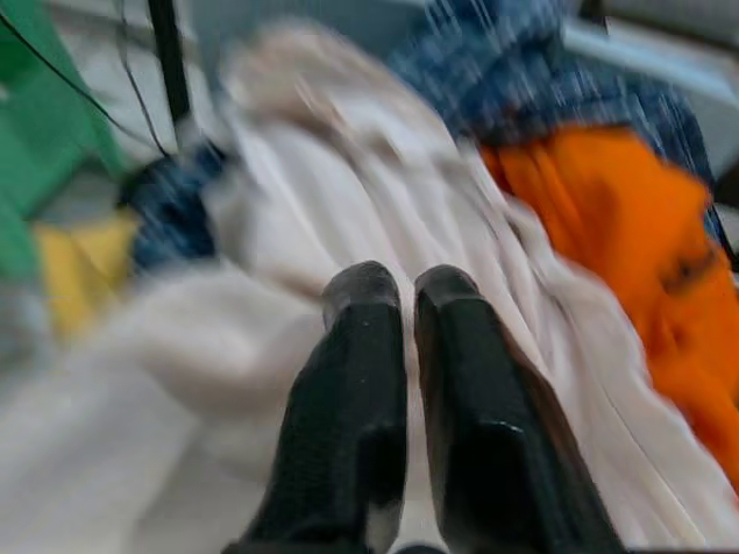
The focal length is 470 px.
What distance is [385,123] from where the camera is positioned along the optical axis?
0.171 meters

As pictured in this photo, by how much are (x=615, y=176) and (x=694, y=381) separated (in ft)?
0.279

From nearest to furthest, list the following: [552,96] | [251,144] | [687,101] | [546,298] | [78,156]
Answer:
[546,298], [251,144], [552,96], [687,101], [78,156]

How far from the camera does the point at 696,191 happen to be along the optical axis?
19.2 cm

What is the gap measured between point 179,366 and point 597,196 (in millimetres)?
159

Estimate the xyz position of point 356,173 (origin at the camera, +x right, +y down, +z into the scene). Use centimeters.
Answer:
(-0.4, -3.6, 16.2)

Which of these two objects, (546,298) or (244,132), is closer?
(546,298)

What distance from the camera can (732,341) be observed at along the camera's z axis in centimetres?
16.5

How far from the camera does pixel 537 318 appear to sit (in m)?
0.143

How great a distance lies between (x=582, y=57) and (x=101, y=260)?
283 millimetres

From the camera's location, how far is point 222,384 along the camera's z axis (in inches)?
4.09

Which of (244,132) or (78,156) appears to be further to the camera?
(78,156)

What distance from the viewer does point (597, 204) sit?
17.7 cm

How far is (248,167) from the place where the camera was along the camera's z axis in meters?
0.170

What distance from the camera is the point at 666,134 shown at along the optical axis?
25.5 centimetres

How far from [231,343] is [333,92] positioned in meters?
0.114

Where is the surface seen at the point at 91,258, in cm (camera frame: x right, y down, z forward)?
(-12.0, -0.8, 20.1)

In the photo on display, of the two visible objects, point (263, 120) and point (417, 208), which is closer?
point (417, 208)

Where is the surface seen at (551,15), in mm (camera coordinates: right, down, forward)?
(86, -124, 219)

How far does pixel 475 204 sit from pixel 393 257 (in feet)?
0.106

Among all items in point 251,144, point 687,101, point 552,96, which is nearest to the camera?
point 251,144

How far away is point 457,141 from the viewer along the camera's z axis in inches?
7.88

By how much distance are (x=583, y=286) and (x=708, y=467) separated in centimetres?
5.5
